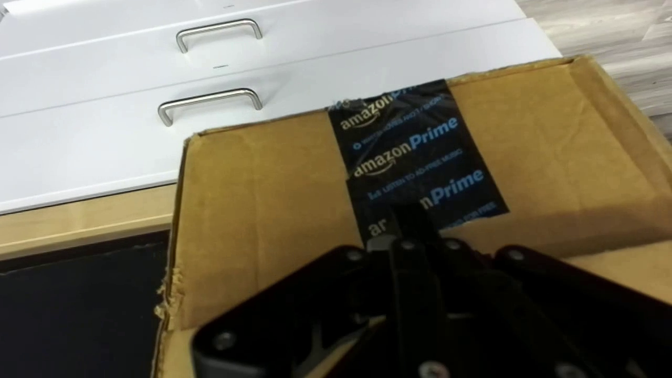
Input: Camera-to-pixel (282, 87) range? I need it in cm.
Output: 45.6 cm
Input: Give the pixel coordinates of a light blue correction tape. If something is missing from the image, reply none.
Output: none
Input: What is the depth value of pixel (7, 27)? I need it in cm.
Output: 62.5 cm
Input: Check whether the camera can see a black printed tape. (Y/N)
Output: Y
